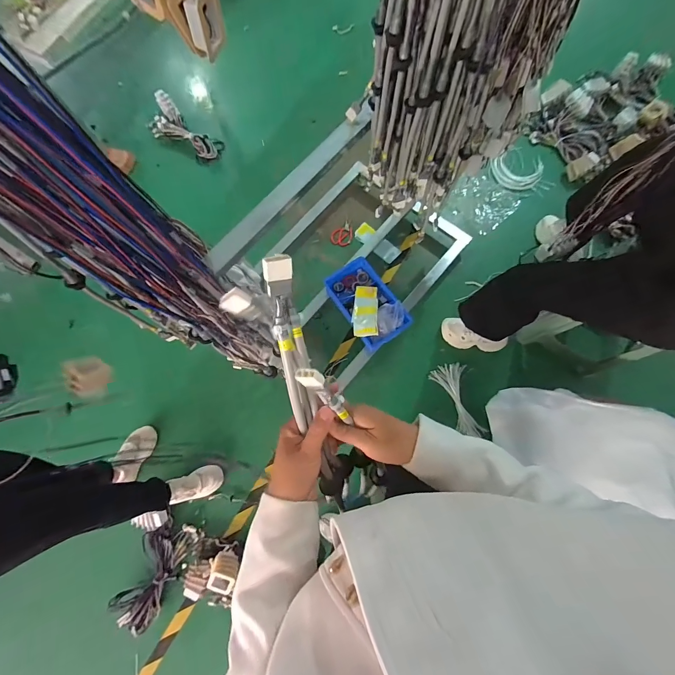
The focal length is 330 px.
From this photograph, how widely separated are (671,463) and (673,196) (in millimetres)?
776

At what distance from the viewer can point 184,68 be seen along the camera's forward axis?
1.872 m

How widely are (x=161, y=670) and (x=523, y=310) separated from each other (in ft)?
6.049

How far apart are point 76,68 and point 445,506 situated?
2.581 meters

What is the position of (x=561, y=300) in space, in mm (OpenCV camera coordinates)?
(757, -126, 1116)

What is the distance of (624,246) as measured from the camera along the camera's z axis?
1003mm

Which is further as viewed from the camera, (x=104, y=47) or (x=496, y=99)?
(x=104, y=47)

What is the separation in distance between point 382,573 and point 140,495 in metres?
1.217

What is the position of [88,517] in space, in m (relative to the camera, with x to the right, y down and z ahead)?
(-0.763, 0.552, 1.012)

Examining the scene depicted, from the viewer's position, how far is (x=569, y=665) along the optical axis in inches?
6.42

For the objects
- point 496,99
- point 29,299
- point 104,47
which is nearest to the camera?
point 496,99

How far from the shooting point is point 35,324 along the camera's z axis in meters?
1.453

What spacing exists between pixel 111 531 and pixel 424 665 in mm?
1511

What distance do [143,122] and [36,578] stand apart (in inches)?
83.99

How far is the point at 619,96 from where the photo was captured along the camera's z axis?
170.1 cm

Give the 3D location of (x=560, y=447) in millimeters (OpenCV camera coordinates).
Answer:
(705, 347, 1043)

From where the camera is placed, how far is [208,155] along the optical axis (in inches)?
67.04

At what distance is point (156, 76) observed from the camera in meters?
1.830

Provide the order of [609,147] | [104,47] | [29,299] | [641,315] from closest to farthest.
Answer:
[641,315]
[29,299]
[609,147]
[104,47]

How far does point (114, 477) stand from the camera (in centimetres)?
122.9

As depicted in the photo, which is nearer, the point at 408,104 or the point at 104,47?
the point at 408,104

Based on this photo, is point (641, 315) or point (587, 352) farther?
point (587, 352)

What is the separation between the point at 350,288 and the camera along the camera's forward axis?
139.2 centimetres
